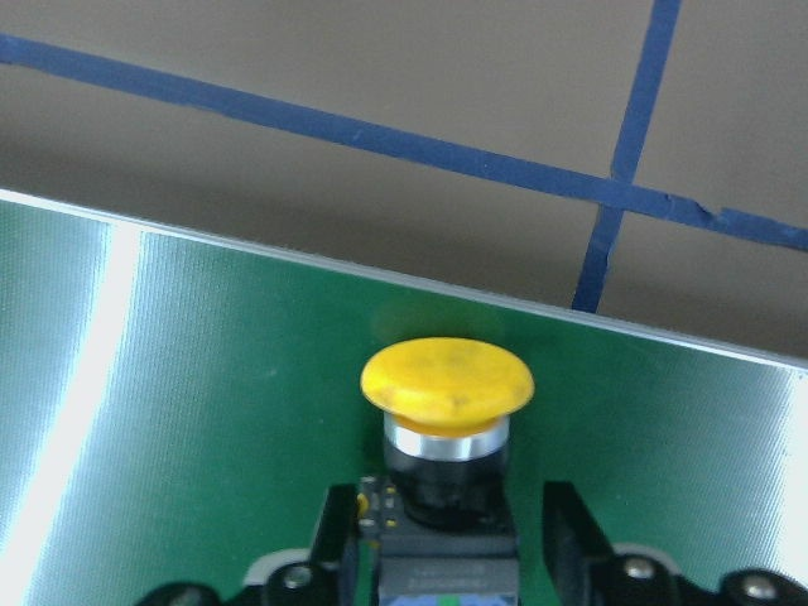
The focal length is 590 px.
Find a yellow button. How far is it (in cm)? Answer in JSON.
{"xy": [447, 385], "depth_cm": 14.3}
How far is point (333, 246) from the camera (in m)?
0.22
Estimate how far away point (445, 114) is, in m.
0.21
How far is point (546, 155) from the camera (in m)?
0.22
